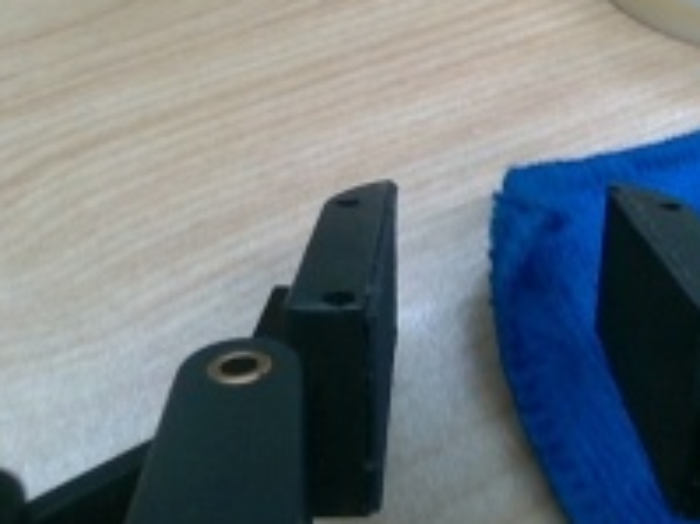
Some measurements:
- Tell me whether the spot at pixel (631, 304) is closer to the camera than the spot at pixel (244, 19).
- Yes.
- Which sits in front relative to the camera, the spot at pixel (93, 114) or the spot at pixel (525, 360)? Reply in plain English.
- the spot at pixel (525, 360)
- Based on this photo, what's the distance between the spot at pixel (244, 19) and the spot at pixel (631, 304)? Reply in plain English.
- Roughly 9.8cm in a straight line.
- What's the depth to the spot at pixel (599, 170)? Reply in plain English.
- 13.0cm or so.
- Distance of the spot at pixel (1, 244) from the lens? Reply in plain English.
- Roughly 12.3cm from the viewpoint.
